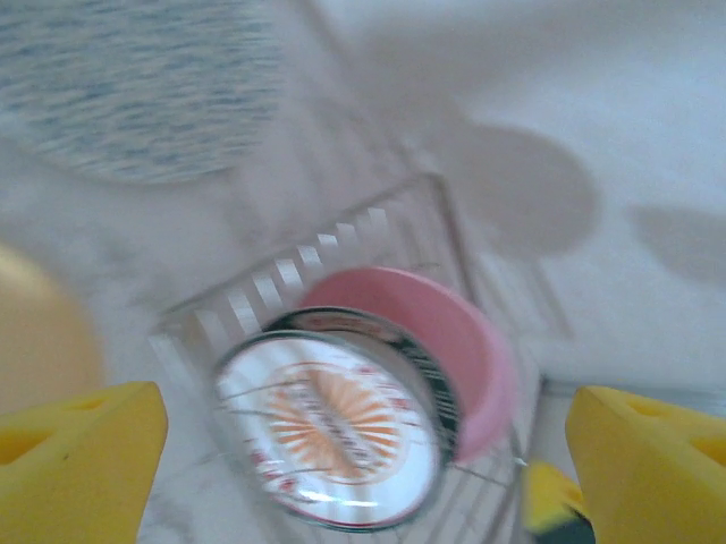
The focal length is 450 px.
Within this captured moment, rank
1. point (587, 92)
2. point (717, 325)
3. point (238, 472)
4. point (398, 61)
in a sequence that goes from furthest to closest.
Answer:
point (717, 325) → point (398, 61) → point (587, 92) → point (238, 472)

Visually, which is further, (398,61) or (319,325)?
(398,61)

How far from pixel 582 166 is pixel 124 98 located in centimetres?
46.0

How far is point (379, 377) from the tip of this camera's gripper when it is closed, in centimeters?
21.6

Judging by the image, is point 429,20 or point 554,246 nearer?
point 429,20

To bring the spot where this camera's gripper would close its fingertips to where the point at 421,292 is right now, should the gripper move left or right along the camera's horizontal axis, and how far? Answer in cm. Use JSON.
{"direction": "right", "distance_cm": 4.4}

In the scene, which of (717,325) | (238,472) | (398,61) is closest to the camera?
(238,472)

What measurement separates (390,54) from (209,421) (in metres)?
0.41

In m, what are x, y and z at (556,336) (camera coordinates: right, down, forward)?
(0.354, 0.120, 0.803)

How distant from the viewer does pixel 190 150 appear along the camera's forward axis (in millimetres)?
348

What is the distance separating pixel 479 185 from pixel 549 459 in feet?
1.93

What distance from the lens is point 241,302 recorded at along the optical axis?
39.4 centimetres

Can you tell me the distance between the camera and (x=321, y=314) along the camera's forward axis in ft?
1.01

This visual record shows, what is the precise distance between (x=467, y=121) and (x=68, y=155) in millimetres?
400

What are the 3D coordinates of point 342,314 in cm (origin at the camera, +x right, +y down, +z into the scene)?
(-1.4, 3.1, 30.9)

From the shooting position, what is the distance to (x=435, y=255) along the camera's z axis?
25.29 inches

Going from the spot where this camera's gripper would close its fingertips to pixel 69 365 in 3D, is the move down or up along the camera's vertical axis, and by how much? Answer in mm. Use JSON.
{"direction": "down", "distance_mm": 30}

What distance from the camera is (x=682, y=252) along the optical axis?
0.54 metres

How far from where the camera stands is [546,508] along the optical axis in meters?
0.26

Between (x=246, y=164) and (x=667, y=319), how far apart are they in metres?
0.63

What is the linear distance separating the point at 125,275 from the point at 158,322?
42 mm

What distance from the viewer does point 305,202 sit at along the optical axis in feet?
1.51

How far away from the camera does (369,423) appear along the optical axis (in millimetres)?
330

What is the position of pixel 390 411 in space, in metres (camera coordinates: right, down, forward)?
(0.021, 0.102, 0.317)

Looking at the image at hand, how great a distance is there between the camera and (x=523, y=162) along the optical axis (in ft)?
1.73

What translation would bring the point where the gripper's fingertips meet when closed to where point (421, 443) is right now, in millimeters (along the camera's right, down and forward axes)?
(41, 93, 218)

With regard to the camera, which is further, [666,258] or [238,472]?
[666,258]
